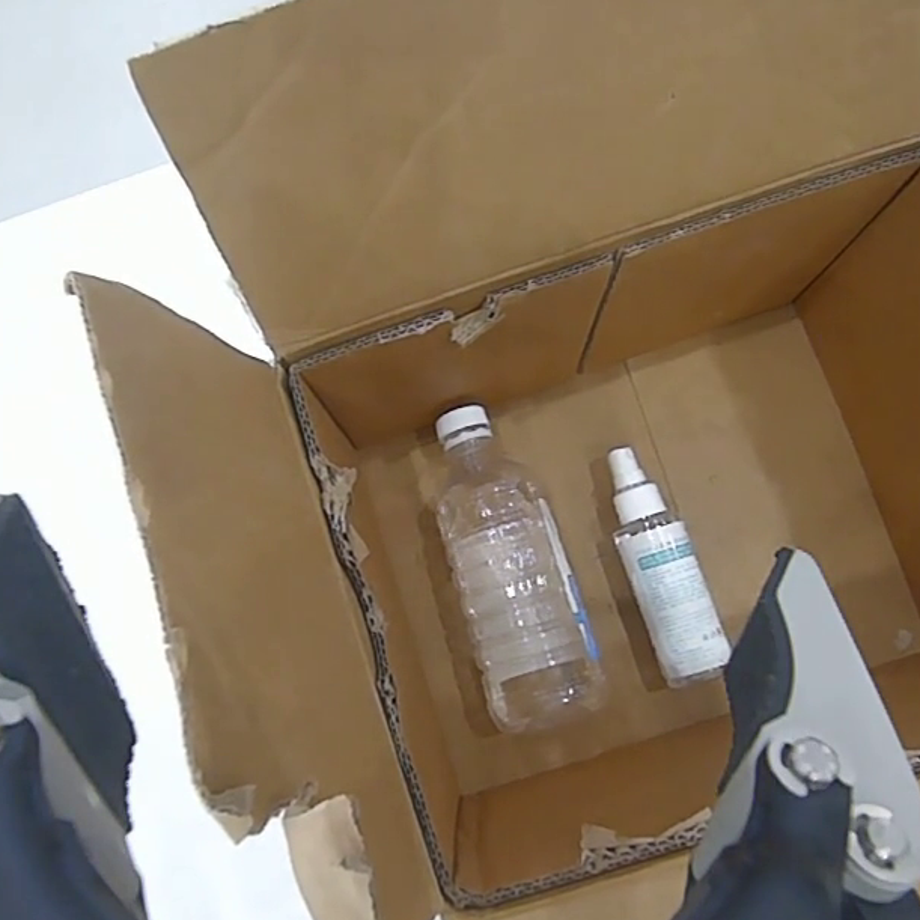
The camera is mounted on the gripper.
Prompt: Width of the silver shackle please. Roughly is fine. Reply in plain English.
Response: I don't see any silver shackle in this image.

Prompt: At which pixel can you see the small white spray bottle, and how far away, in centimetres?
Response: (x=663, y=574), 40 cm

